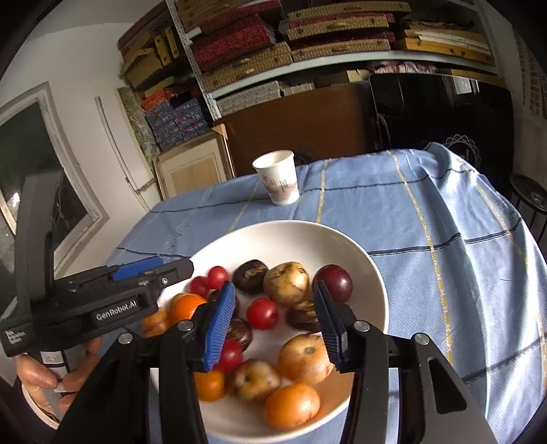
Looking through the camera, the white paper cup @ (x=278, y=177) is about 34.3 cm away.
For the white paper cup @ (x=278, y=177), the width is 6.1 cm.
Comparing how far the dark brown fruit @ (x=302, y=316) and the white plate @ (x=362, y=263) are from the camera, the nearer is the dark brown fruit.
